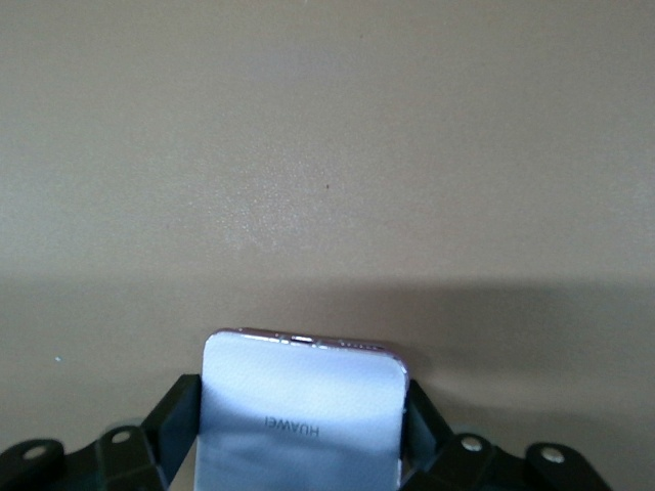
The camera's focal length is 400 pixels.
**Question:** Could you check which is nearer to the camera, the surface at [61, 26] or the surface at [469, 177]?
**Answer:** surface at [469, 177]

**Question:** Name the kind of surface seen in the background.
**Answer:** A plain, smooth beige-grey surface

**Question:** Where along the depth axis is the surface at [349, 437], counting from the camera in cm? Number only.
**Answer:** 13.1

**Question:** Find the depth of the pale lavender phone located at [302, 404]. Use cm. Number only.
**Answer:** 13.3

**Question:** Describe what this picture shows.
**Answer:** A black two-fingered gripper holds a pale, shiny Huawei phone, with its logo upside down, over a plain beige-grey surface.

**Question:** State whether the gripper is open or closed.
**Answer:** The gripper is partly open, with its fingers closed around a phone.

